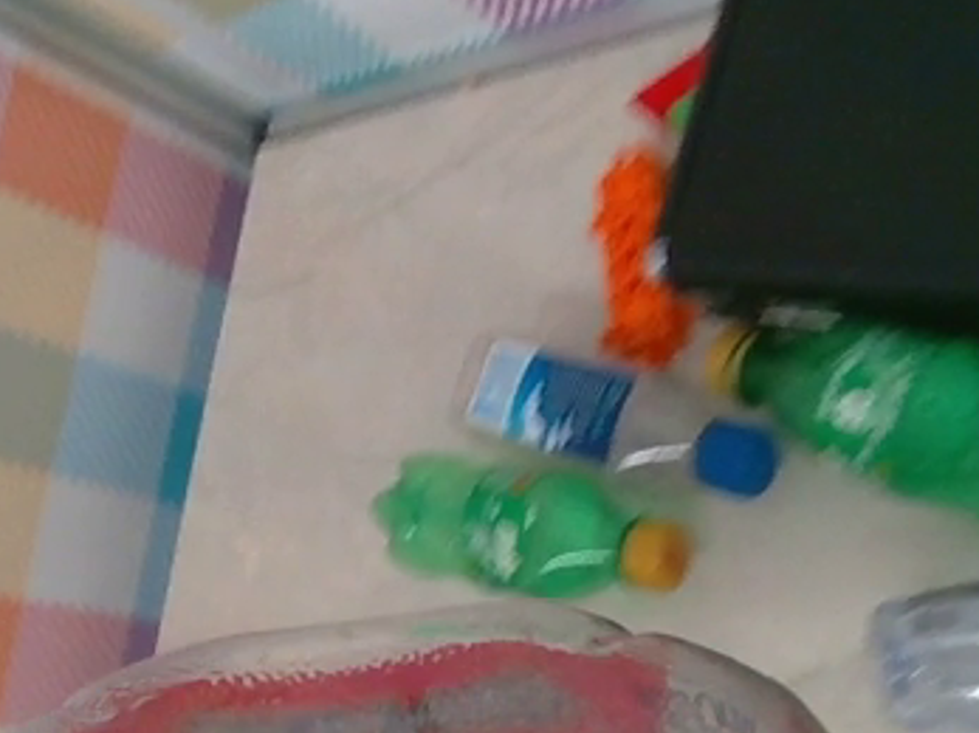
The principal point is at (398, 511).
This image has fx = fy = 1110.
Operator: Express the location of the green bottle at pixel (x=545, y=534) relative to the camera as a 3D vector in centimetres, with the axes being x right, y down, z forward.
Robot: (6.4, 1.0, 48.1)
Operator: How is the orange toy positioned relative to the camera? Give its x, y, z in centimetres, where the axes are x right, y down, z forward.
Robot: (11.4, -8.3, 50.8)
